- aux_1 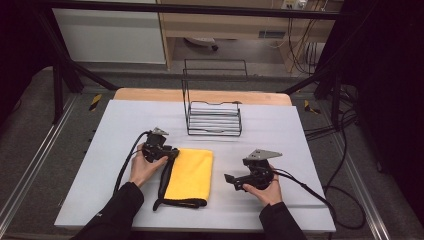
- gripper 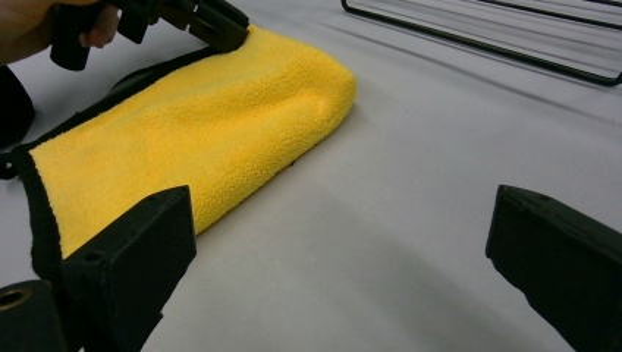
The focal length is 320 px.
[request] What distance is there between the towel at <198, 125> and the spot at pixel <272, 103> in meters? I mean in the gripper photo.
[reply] 0.048m
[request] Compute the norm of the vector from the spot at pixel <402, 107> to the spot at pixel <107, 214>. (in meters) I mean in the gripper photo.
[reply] 0.182m
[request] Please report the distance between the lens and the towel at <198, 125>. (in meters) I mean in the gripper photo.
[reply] 0.198m
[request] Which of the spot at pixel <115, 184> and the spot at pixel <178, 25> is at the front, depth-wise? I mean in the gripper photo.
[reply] the spot at pixel <115, 184>
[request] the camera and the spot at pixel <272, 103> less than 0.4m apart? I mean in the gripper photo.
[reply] yes
